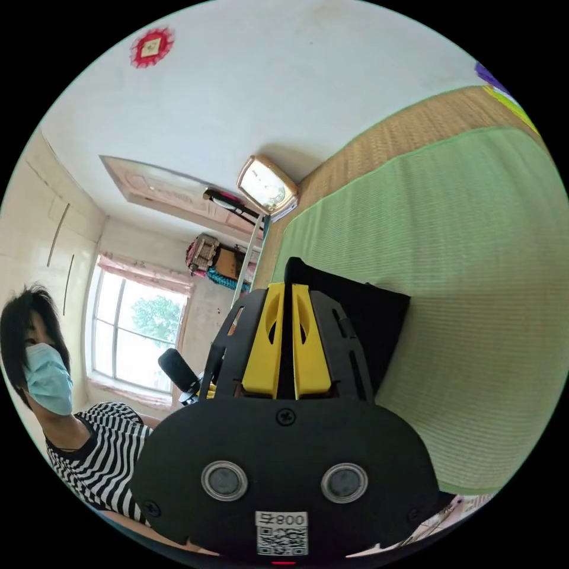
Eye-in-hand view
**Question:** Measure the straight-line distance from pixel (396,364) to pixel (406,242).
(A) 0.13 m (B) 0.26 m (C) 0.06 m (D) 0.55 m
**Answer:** B

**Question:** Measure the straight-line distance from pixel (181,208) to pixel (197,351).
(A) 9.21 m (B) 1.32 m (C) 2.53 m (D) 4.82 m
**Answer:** C

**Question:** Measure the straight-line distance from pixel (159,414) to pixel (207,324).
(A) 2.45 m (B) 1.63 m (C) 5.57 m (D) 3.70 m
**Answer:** A

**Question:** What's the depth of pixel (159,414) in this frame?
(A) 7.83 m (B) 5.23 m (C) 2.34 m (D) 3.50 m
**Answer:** C

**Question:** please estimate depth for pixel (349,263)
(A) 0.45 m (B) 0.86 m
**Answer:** A

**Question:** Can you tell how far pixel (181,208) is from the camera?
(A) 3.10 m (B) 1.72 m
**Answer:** B

